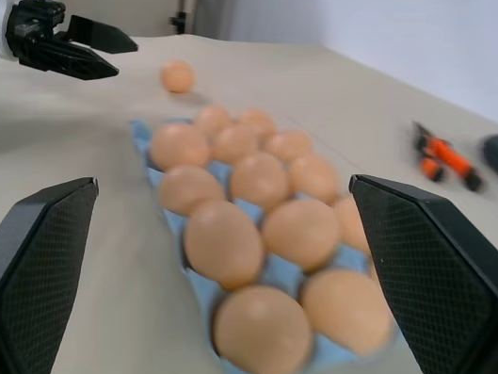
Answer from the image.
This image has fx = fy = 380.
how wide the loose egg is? 45 millimetres
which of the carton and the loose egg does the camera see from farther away the loose egg
